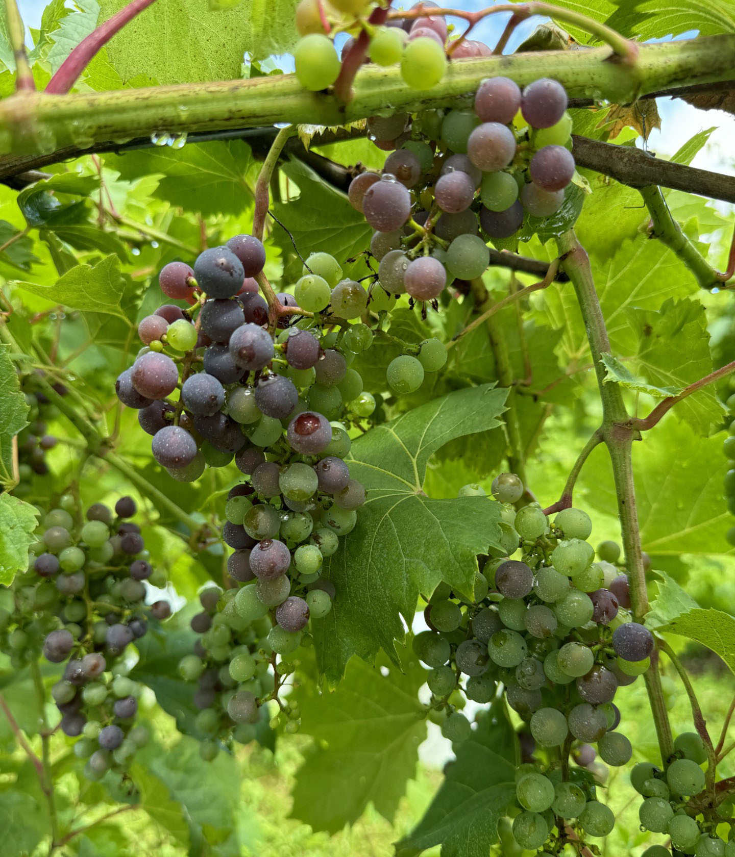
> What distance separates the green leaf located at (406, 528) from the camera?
38 centimeters.
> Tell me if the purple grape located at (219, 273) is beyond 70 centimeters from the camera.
No.
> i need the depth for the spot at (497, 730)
48 centimeters.
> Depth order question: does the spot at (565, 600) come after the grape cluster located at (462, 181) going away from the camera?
Yes.
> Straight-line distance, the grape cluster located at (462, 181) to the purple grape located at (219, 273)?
8 centimeters.
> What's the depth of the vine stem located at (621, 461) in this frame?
38 centimeters.
